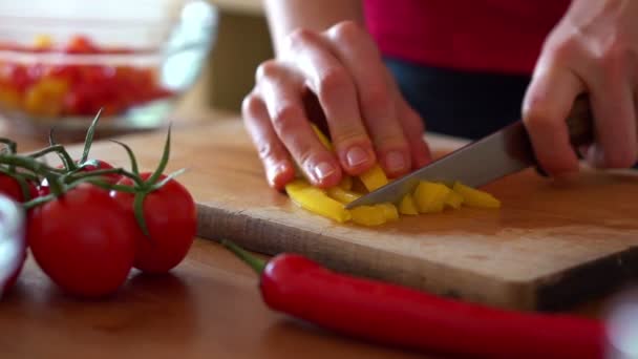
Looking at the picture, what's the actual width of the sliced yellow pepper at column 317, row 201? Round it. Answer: 0.01 m
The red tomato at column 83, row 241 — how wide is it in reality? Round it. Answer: 0.05 m
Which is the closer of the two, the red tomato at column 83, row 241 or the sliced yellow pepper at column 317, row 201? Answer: the red tomato
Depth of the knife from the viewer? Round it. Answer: 0.76 m
